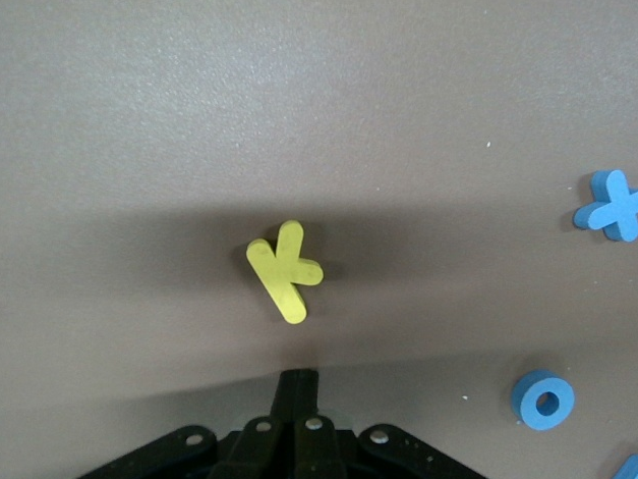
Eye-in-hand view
Distance of the spot at (423, 351) from camera < 300 mm?
Answer: Yes.
Distance of the spot at (540, 438) from camera < 130 mm?
Answer: No.
Distance of the spot at (501, 81) from camera < 110 mm?
Answer: No.
Distance of the spot at (68, 16) from camera < 200 mm?
Answer: Yes.
Distance of the spot at (526, 238) from camera < 300 mm?
Answer: Yes.
Distance of the spot at (37, 463) from camera < 290 mm?
Answer: Yes.
